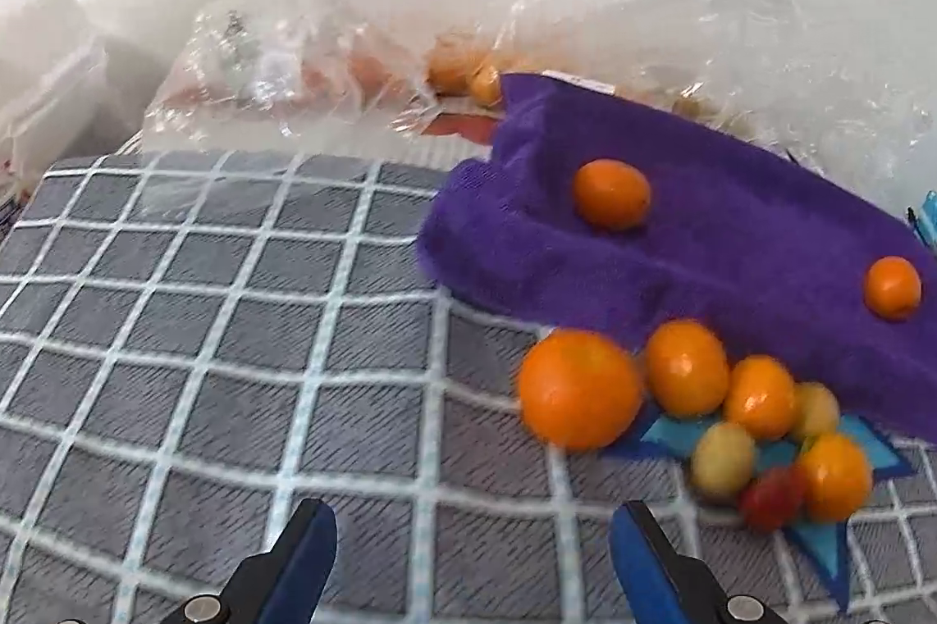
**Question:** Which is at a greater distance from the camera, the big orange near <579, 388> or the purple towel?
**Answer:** the purple towel

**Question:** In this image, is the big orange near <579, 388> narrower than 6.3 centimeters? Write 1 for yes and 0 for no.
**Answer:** 1

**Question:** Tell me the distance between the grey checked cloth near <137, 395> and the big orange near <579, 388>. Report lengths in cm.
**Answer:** 15.1 centimeters

